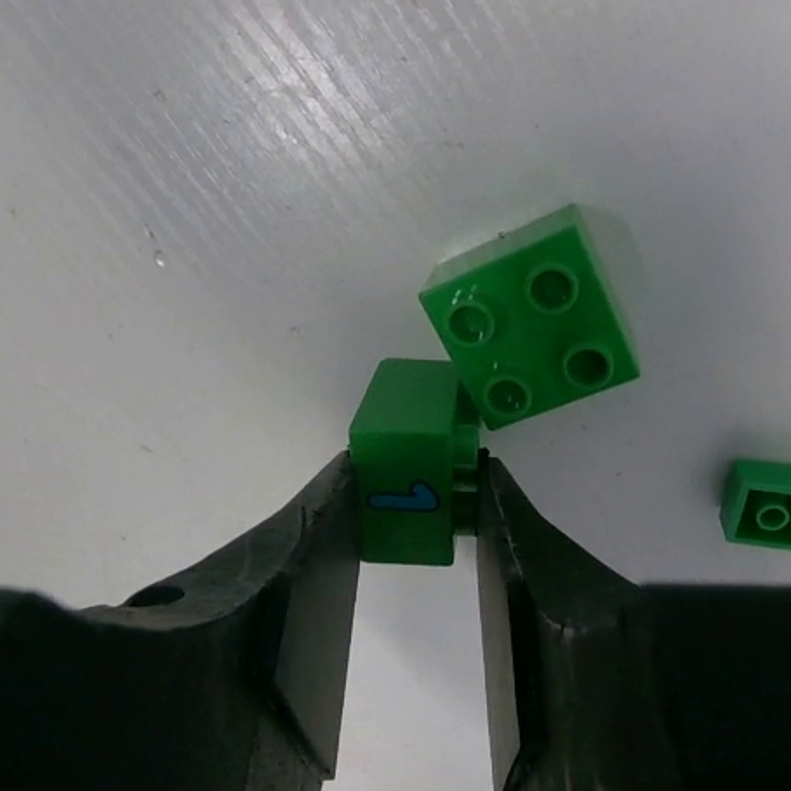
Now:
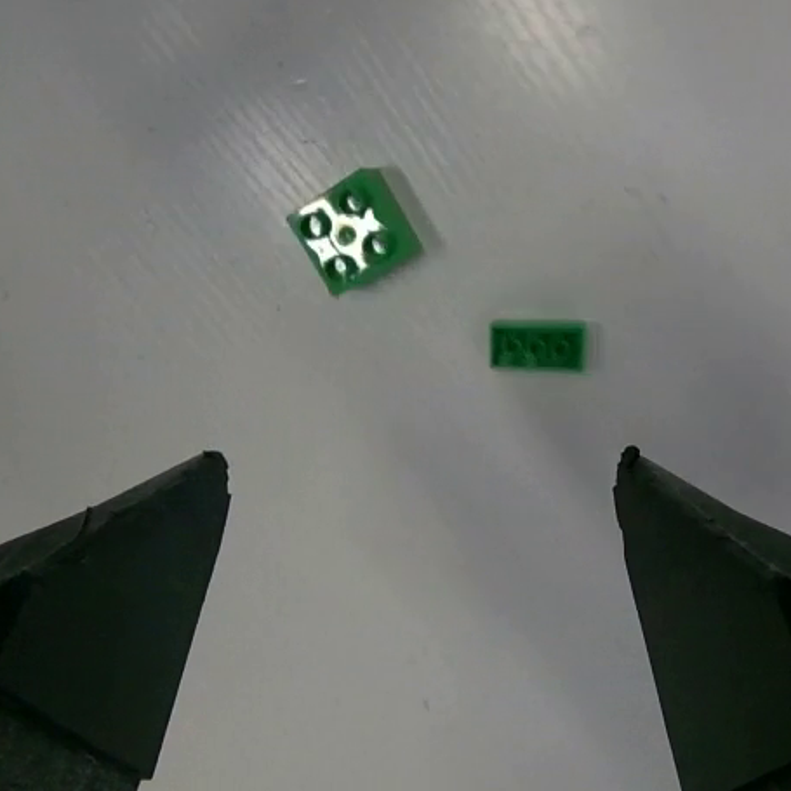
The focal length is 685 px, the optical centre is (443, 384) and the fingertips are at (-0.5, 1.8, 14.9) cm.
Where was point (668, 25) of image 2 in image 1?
out of view
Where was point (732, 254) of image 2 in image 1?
out of view
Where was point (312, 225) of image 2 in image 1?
[470, 320]
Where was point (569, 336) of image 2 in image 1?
out of view
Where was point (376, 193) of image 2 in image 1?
[594, 271]
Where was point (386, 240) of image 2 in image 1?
[609, 359]
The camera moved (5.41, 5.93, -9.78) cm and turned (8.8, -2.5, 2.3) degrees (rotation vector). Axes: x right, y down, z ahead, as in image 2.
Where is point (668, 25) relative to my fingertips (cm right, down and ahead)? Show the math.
Match in image 1: out of view, so can't triangulate
Depth ≈ 20.3 cm
Right of the camera ≈ 6.8 cm
Down from the camera ≈ -10.8 cm
Offset = (right, down, depth) - fingertips = (6.8, -10.8, 20.3) - (-0.5, 1.8, 14.9) = (7.3, -12.6, 5.4) cm
Between the fingers? no
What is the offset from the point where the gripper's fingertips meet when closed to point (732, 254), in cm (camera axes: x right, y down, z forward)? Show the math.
Match in image 1: out of view, so can't triangulate
Depth ≈ 21.8 cm
Right of the camera = (x - centre x) × depth / focal length = (732 - 443) × 21.8 / 685 = 9.2 cm
Down from the camera = (y - centre y) × depth / focal length = (254 - 384) × 21.8 / 685 = -4.1 cm
Offset = (right, down, depth) - fingertips = (9.2, -4.1, 21.8) - (-0.5, 1.8, 14.9) = (9.7, -5.9, 6.9) cm
Between the fingers? no
